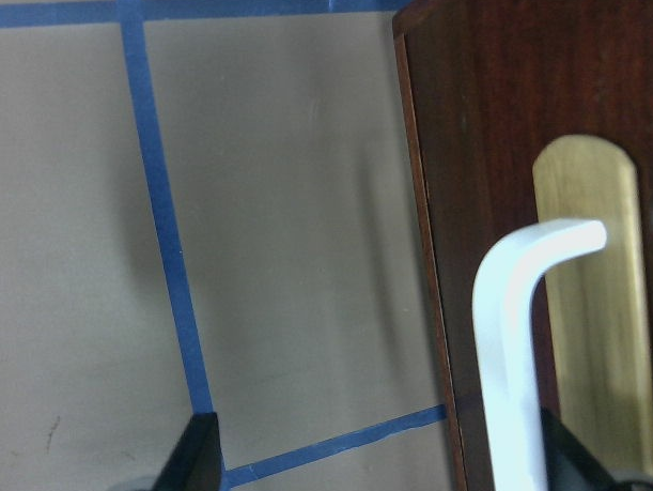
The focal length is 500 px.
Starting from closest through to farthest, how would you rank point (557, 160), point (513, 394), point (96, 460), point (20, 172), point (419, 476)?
point (513, 394)
point (557, 160)
point (20, 172)
point (96, 460)
point (419, 476)

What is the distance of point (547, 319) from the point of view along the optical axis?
0.569 feet

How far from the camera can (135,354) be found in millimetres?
246

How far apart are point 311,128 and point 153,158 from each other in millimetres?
82

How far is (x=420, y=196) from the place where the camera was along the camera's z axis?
27.7 cm

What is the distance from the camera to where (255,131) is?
9.99 inches

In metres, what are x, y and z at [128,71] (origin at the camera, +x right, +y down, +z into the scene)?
(-0.093, -0.082, 0.233)

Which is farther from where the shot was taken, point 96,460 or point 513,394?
point 96,460

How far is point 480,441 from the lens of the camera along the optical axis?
27.3cm

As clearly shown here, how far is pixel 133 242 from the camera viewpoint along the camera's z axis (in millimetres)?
241

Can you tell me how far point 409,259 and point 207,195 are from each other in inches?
4.69

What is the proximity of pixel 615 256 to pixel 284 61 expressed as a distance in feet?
0.597

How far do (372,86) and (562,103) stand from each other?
124mm

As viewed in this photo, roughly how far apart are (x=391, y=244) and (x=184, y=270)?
0.114 metres

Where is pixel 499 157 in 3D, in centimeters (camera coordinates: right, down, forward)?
(7.1, -3.6, 20.4)

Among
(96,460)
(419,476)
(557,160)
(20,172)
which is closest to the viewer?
(557,160)

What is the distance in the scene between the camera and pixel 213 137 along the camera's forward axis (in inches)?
9.76

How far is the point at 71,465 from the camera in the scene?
0.793 ft

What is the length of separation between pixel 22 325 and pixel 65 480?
0.261ft

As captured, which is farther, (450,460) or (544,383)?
(450,460)

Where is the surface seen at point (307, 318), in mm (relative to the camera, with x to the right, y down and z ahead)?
(-11, 40, 272)

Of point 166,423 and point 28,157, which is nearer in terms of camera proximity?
point 28,157

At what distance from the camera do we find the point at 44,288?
231 mm
